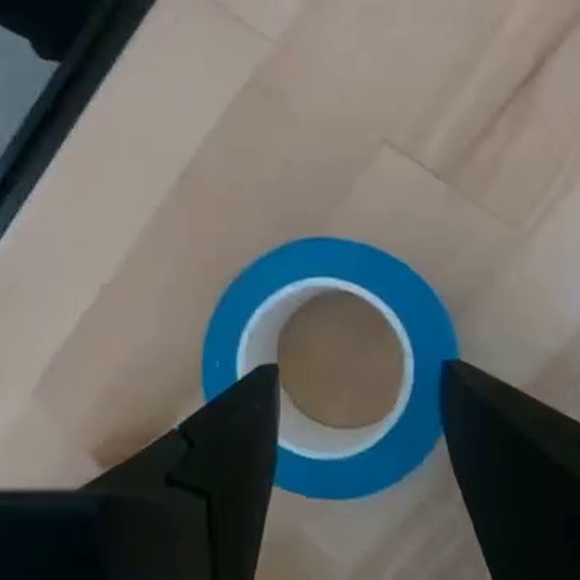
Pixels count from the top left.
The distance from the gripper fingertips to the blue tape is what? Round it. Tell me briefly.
Close to 0.03 m.

